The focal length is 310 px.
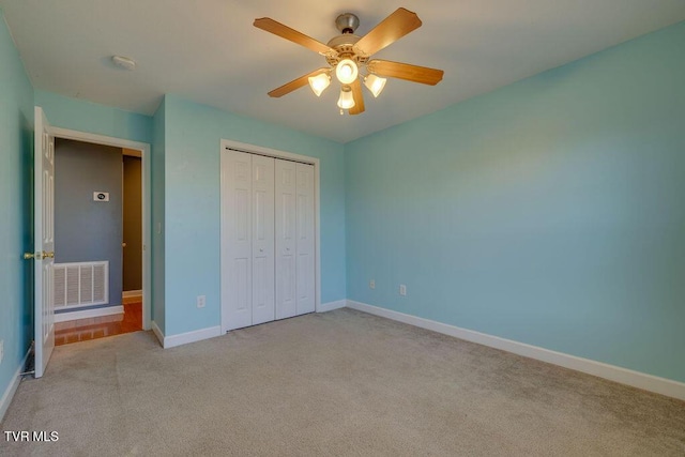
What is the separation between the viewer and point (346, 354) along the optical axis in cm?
280

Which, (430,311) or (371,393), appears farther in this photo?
(430,311)

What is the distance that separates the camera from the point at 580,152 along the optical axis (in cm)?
243

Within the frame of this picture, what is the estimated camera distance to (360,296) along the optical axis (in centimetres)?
436

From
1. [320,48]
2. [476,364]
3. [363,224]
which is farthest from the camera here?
[363,224]

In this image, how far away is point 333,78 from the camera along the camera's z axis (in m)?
2.68

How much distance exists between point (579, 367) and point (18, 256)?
439 cm

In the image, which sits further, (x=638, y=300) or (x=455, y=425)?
(x=638, y=300)

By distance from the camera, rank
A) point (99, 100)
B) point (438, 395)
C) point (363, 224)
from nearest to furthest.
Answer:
point (438, 395) → point (99, 100) → point (363, 224)

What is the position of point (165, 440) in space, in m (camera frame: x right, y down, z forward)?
(-0.96, 1.15, 1.66)

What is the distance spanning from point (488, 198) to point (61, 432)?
141 inches

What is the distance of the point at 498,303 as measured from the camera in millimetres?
2926

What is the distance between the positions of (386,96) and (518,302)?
91.4 inches

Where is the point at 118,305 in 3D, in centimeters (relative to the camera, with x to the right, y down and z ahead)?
(-315, 108, 429)

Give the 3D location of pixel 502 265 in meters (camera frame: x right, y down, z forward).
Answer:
(1.52, 0.36, 2.90)

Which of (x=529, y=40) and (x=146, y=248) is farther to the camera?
(x=146, y=248)

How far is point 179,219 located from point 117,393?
1.56 m

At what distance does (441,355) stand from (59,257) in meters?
4.80

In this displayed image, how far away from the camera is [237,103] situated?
319cm

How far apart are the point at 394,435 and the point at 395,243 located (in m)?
2.42

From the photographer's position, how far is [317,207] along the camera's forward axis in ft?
14.1

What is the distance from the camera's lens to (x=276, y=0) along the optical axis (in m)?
1.77

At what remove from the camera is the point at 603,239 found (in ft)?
7.64
